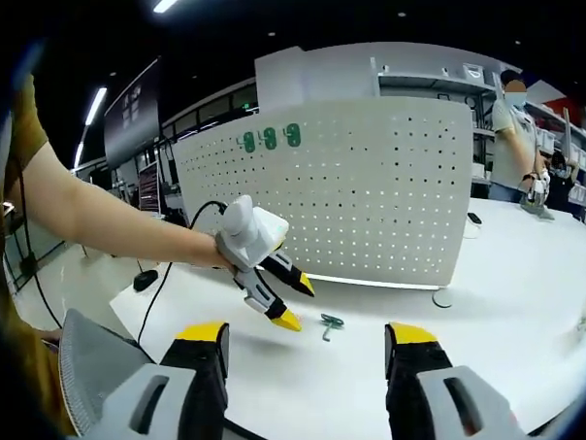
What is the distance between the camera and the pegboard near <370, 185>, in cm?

I'd estimate 33.4 cm.

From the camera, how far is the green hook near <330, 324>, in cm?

31.5 cm from the camera.

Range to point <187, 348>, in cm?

It's about 6.9 cm away.

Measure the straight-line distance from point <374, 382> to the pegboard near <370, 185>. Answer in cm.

31.6 cm

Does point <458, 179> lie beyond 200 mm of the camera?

Yes

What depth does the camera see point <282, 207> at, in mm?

Somewhere near 426 mm.

